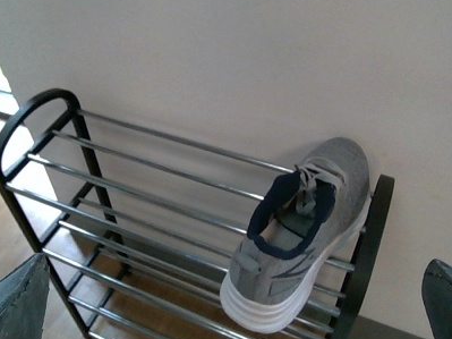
Looking down the gripper's axis, the fingertips are behind the grey sneaker by 11.2 inches.
The grey sneaker is positioned to the gripper's right.
